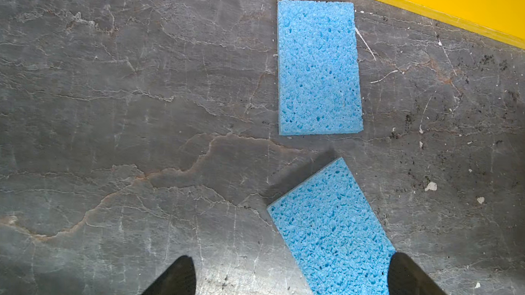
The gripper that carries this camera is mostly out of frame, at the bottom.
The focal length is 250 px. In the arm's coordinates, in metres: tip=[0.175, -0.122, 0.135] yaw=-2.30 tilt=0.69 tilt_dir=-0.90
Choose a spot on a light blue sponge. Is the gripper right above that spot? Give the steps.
Light blue sponge: at (329, 227)
Going straight down, the gripper lands at: (267, 226)
Offset right in the image ≈ 0.051 m
Offset up in the image ≈ 0.000 m
Image right, in the arm's axes = (cos(yaw), sin(yaw)) = (cos(-2.30), sin(-2.30)) = (-0.666, -0.746)
Image up, in the arm's axes = (-sin(yaw), cos(yaw)) = (0.746, -0.666)
Move = offset right × image right + offset up × image up = 0.051 × (-0.666, -0.746) + 0.000 × (0.746, -0.666) = (-0.034, -0.038) m
Goal = tip + move = (0.175, -0.122) + (-0.034, -0.038) = (0.141, -0.160) m
Distance to move = √((-0.034)² + (-0.038)²) = 0.051 m
Lined up (within 0.02 m)? 0.051 ≥ 0.02, so no
